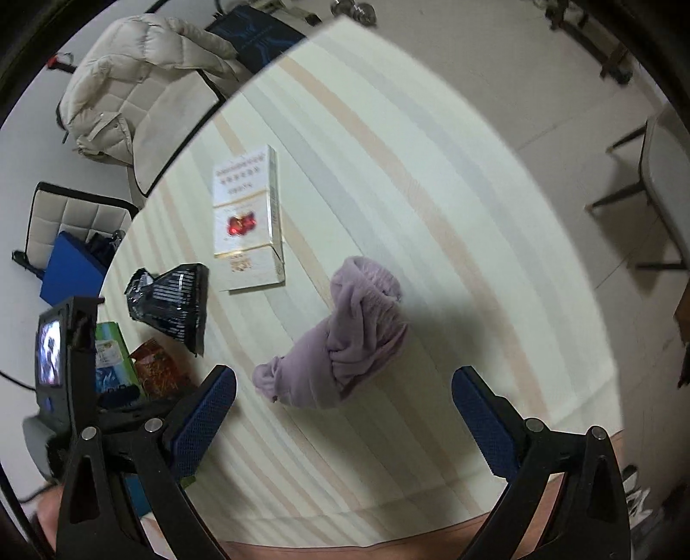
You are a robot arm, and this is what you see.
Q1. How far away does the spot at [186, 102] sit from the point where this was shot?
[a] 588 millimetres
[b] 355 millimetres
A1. a

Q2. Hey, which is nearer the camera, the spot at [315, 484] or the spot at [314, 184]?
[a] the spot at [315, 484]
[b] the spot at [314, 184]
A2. b

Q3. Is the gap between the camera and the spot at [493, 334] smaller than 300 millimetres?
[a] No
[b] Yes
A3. b

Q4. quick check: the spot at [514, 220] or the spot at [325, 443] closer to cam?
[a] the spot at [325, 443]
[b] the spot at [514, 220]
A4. b

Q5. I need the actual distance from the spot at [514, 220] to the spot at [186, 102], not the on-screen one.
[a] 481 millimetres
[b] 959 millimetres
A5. b

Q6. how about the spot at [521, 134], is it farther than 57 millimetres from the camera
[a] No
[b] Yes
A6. b

